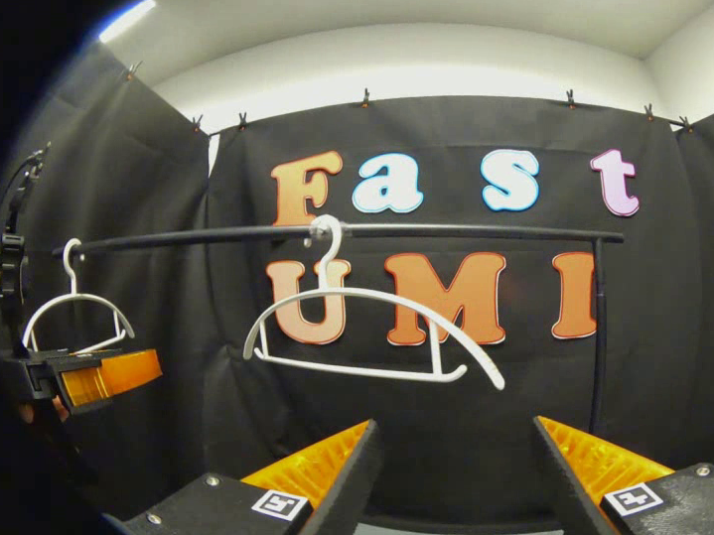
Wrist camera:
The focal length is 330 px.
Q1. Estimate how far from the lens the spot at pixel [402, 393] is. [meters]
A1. About 0.927 m.

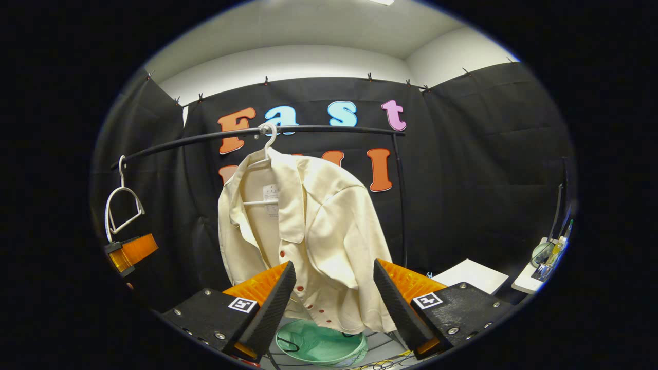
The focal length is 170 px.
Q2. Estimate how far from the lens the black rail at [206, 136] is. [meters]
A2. About 0.297 m.

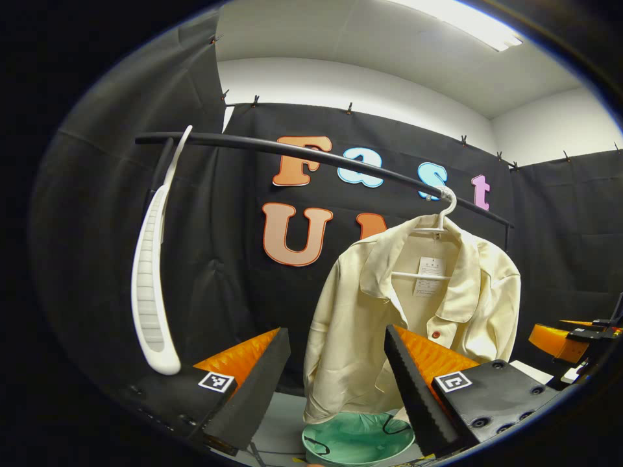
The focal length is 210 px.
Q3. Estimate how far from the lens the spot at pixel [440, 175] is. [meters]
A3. About 0.895 m.

